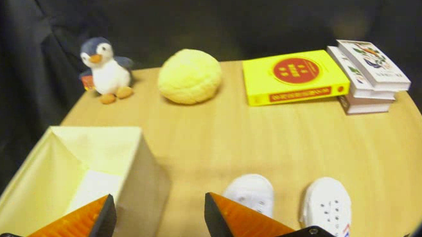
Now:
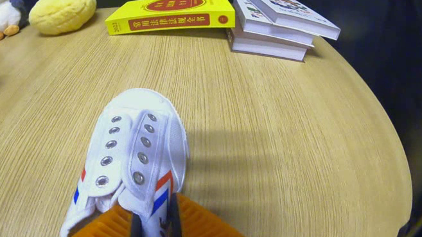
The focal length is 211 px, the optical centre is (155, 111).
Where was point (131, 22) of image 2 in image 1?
[271, 96]
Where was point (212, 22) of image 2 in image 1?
[332, 92]
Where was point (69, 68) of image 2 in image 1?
[239, 147]
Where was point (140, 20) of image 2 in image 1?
[279, 94]
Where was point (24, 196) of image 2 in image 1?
out of view
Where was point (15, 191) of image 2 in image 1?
out of view
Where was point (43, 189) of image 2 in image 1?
out of view
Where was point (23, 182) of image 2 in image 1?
out of view
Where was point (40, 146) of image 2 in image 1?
hidden
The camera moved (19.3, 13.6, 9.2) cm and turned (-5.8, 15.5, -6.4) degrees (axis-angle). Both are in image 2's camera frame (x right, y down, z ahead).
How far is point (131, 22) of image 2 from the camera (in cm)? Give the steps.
In image 1: (271, 96)
Lens distortion: too large to triangulate
Depth ≈ 37.8 cm
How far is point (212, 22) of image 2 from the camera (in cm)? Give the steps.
In image 1: (332, 92)
Lens distortion: too large to triangulate
Depth ≈ 34.9 cm
